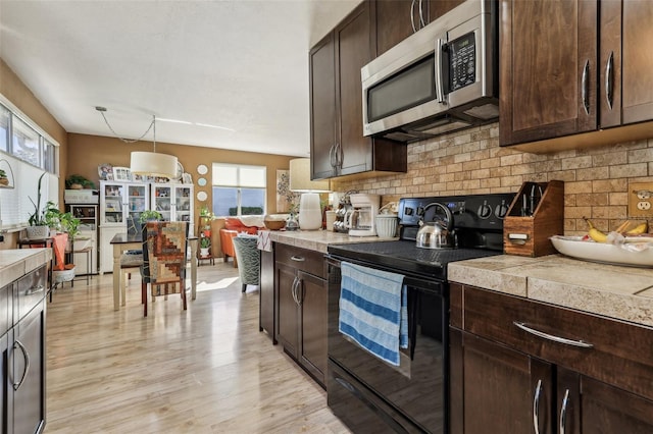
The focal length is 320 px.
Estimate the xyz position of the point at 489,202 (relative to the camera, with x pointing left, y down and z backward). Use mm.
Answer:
(-750, -68, -1456)

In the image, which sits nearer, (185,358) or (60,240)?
(185,358)

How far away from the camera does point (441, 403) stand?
106 centimetres

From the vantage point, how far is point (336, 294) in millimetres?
1623

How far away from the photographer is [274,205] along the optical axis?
311 inches

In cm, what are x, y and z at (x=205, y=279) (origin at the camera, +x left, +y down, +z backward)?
(193, 100, -505)

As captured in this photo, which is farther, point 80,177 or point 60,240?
point 80,177

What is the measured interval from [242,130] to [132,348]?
4055 millimetres

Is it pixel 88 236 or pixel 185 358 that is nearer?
pixel 185 358

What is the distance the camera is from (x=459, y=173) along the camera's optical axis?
5.72 ft

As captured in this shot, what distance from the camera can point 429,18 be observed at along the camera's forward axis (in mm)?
1570

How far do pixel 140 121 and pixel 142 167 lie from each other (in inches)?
62.8

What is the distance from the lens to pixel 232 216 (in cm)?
738

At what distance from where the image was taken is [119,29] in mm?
2516

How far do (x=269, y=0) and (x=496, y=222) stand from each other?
2.06m

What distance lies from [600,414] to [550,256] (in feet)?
1.95

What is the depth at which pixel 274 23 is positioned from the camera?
2475 millimetres

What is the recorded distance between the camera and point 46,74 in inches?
132

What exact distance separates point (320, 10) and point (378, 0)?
56 centimetres

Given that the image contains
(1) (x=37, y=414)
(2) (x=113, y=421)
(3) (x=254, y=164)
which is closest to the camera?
(1) (x=37, y=414)

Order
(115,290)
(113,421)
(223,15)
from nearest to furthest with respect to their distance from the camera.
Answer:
(113,421)
(223,15)
(115,290)

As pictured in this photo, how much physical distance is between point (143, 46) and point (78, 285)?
374cm

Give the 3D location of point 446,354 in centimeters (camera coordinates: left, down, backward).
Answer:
(-40, 46, -105)
